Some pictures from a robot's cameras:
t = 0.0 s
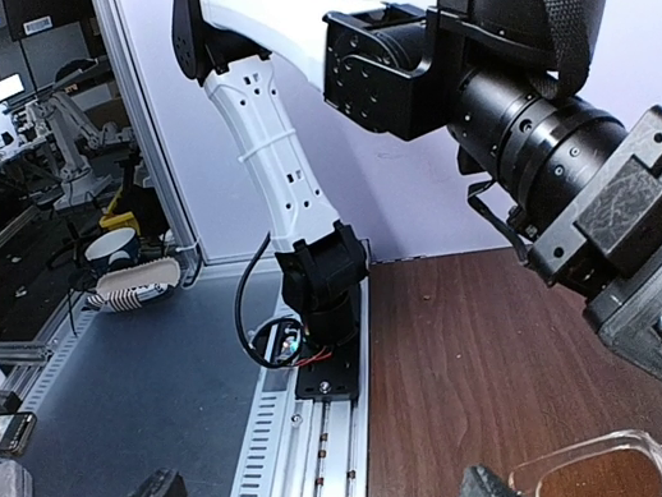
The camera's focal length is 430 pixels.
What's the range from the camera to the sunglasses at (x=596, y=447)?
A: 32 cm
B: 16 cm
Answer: A: 32 cm
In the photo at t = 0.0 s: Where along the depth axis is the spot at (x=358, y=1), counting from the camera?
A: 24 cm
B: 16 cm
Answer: A: 24 cm
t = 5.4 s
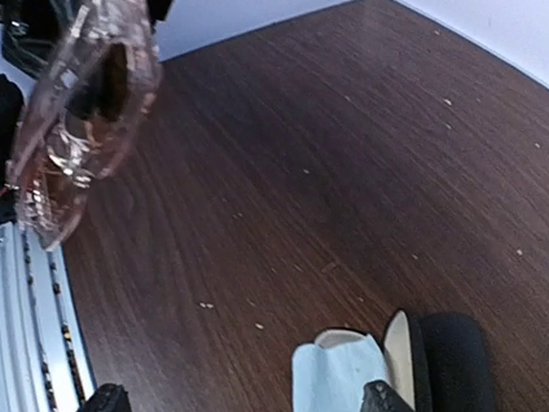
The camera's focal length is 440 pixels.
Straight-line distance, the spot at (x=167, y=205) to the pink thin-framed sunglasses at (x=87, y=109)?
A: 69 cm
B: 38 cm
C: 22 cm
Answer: B: 38 cm
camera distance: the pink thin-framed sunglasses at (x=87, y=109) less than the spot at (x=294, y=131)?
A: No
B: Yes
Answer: B: Yes
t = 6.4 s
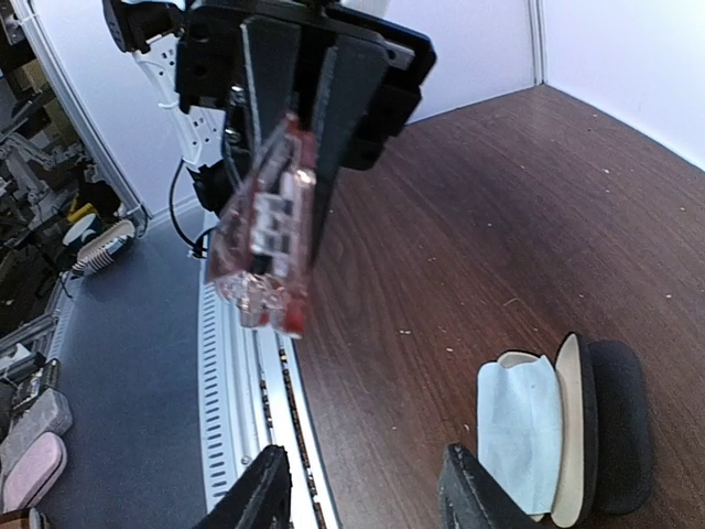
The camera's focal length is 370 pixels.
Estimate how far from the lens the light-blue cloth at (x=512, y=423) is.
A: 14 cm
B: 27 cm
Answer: B: 27 cm
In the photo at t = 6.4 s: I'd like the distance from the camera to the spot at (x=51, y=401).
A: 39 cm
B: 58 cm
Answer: A: 39 cm
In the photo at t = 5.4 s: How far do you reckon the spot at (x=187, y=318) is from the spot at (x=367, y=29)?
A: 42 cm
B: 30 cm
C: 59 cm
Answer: C: 59 cm
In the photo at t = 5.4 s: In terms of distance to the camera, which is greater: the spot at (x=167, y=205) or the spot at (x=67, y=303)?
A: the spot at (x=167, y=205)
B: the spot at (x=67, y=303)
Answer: A: the spot at (x=167, y=205)
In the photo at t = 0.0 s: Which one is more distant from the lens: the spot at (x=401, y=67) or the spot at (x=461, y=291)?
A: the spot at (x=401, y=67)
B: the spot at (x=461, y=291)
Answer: B: the spot at (x=461, y=291)
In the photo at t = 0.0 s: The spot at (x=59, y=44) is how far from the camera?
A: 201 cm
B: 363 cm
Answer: B: 363 cm
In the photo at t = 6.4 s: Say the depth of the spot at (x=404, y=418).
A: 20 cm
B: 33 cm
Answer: B: 33 cm
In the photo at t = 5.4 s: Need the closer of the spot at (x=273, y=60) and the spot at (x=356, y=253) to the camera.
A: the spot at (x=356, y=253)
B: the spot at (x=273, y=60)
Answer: A: the spot at (x=356, y=253)
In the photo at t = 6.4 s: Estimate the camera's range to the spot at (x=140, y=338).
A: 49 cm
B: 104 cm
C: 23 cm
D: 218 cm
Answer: A: 49 cm
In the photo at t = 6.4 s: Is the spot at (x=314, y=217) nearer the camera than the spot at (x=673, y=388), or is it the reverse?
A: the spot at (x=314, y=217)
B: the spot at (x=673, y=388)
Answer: A: the spot at (x=314, y=217)
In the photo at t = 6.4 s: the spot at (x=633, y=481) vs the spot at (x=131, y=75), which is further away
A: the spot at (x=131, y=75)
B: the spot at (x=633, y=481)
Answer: A: the spot at (x=131, y=75)
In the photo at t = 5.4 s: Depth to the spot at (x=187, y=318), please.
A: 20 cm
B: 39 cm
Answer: B: 39 cm
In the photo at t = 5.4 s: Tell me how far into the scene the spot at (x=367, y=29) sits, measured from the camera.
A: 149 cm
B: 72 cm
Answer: B: 72 cm
